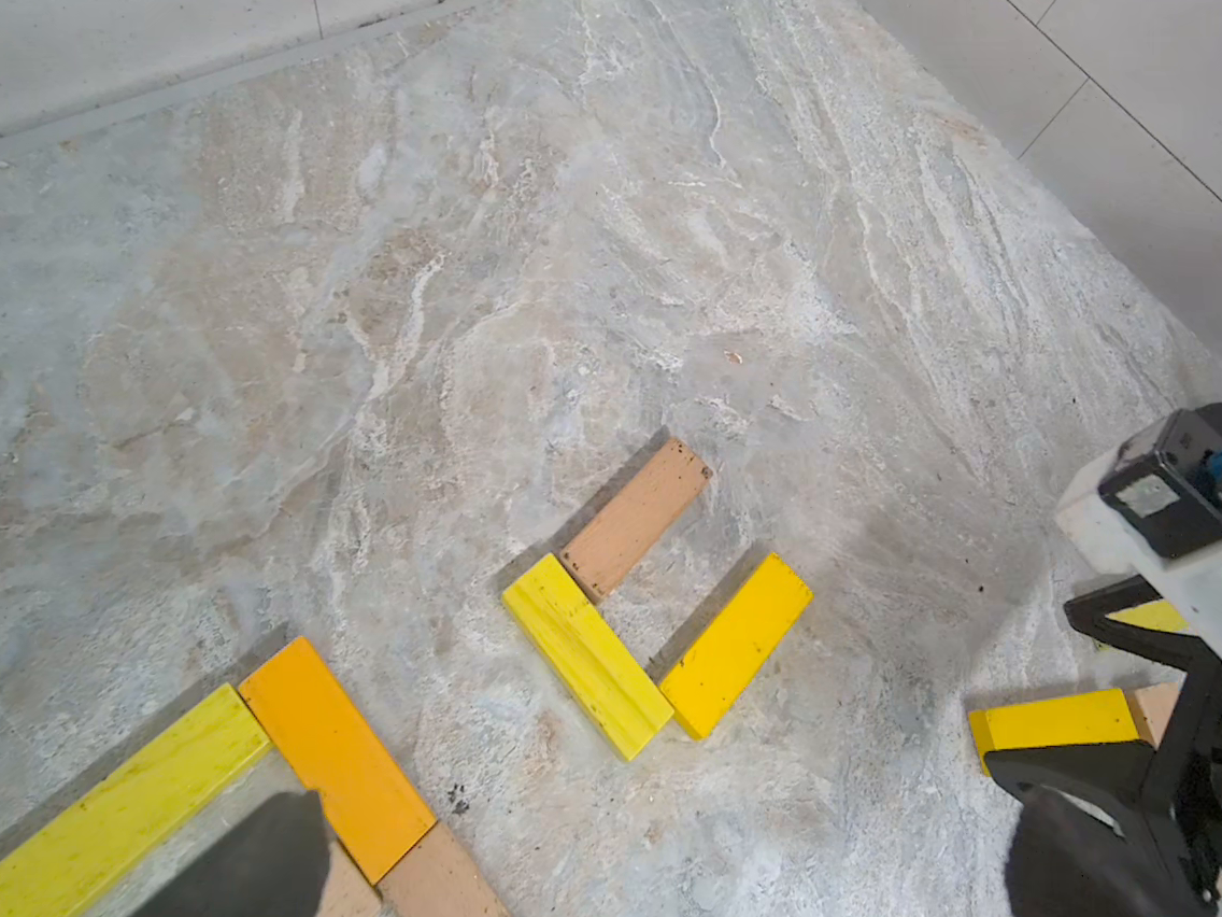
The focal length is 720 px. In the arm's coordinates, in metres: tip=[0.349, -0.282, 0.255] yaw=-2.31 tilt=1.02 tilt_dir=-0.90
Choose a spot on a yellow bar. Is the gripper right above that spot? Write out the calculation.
Yellow bar: at (570, 634)
Going straight down, the gripper lands at: (515, 840)
Offset right in the picture ≈ 0.015 m
Offset up in the picture ≈ 0.074 m
Picture right, in the arm's axes = (cos(yaw), sin(yaw)) = (cos(-2.31), sin(-2.31)) = (-0.674, -0.739)
Picture up, in the arm's axes = (-sin(yaw), cos(yaw)) = (0.739, -0.674)
Move = offset right * picture right + offset up * picture up = 0.015 * (-0.674, -0.739) + 0.074 * (0.739, -0.674) = (0.045, -0.061) m
Goal = tip + move = (0.349, -0.282) + (0.045, -0.061) = (0.394, -0.343) m
Distance to move = sqrt(0.045^2 + (-0.061)^2) = 0.076 m
Lined up (within 0.02 m)? 0.076 >= 0.02, so no
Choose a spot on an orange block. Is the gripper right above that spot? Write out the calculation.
Orange block: at (304, 710)
Going straight down, the gripper lands at: (515, 840)
Offset right in the picture ≈ -0.087 m
Offset up in the picture ≈ 0.041 m
Picture right, in the arm's axes = (cos(yaw), sin(yaw)) = (cos(-2.31), sin(-2.31)) = (-0.674, -0.739)
Picture up, in the arm's axes = (-sin(yaw), cos(yaw)) = (0.739, -0.674)
Move = offset right * picture right + offset up * picture up = -0.087 * (-0.674, -0.739) + 0.041 * (0.739, -0.674) = (0.089, 0.037) m
Goal = tip + move = (0.349, -0.282) + (0.089, 0.037) = (0.438, -0.245) m
Distance to move = sqrt(0.089^2 + 0.037^2) = 0.096 m
Lined up (within 0.02 m)? 0.096 >= 0.02, so no
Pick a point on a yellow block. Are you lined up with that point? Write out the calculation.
Yellow block: at (771, 598)
Going straight down, the gripper lands at: (515, 840)
Offset right in the picture ≈ 0.113 m
Offset up in the picture ≈ 0.096 m
Picture right, in the arm's axes = (cos(yaw), sin(yaw)) = (cos(-2.31), sin(-2.31)) = (-0.674, -0.739)
Picture up, in the arm's axes = (-sin(yaw), cos(yaw)) = (0.739, -0.674)
Move = offset right * picture right + offset up * picture up = 0.113 * (-0.674, -0.739) + 0.096 * (0.739, -0.674) = (-0.005, -0.148) m
Goal = tip + move = (0.349, -0.282) + (-0.005, -0.148) = (0.344, -0.430) m
Distance to move = sqrt((-0.005)^2 + (-0.148)^2) = 0.148 m
Lined up (within 0.02 m)? 0.148 >= 0.02, so no
